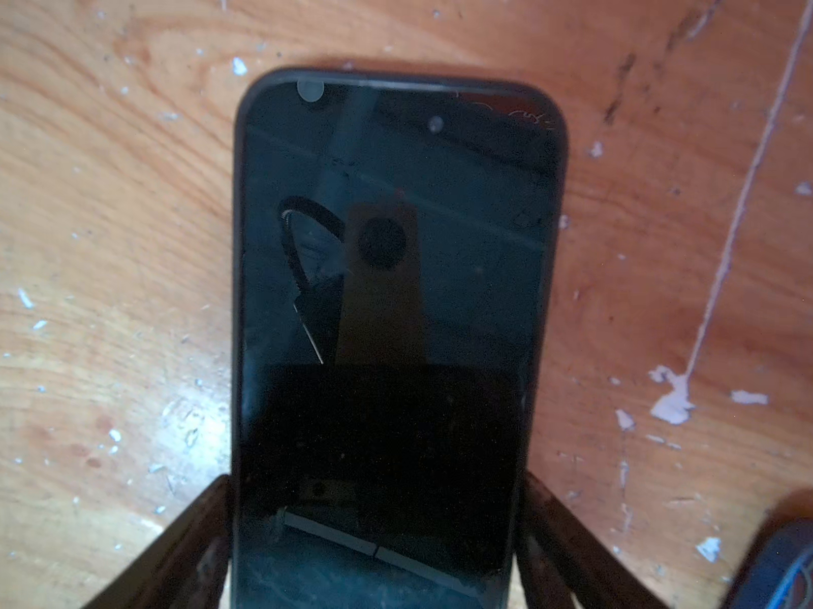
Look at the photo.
1. how much do i slide the jaws over and up or down so they're lined up on the phone at <383, 295>
Use cm. Reply in plain English.
Centering the claw on the phone at <383, 295> means moving it 0 cm to the right and 5 cm up.
